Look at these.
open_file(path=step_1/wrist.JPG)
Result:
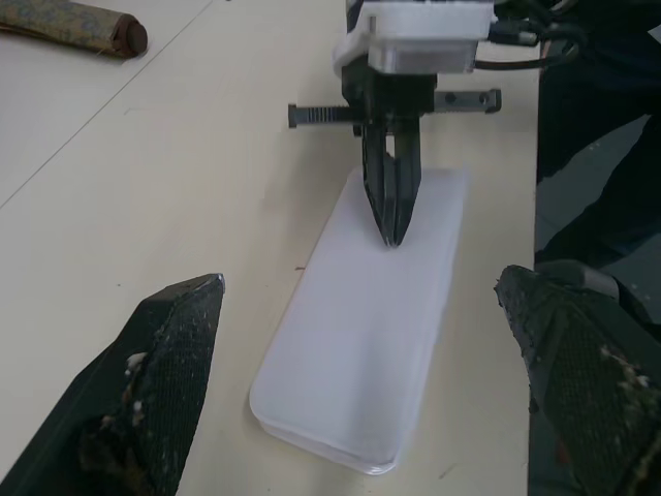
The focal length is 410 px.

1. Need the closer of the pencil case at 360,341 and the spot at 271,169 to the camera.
The pencil case at 360,341.
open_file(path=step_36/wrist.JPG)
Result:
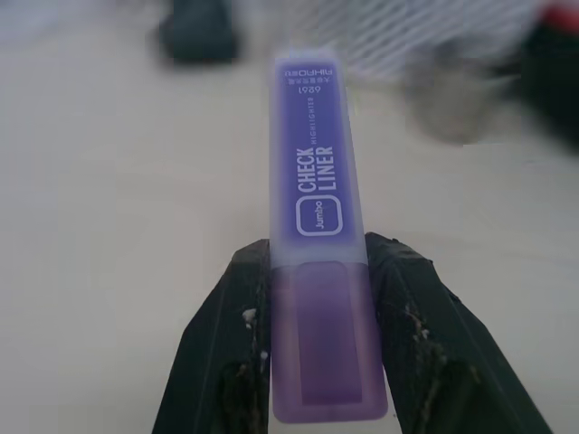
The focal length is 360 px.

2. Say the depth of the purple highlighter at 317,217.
About 9.1 cm.
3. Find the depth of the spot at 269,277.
About 8.4 cm.
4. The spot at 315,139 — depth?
About 10.3 cm.
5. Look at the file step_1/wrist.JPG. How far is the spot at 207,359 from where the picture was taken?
About 8.8 cm.
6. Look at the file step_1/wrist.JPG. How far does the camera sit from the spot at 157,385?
About 6.4 cm.
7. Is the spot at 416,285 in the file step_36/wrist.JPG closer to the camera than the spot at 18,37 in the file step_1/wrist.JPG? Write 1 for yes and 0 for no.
1
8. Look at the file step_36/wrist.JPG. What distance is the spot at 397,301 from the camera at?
About 6.9 cm.
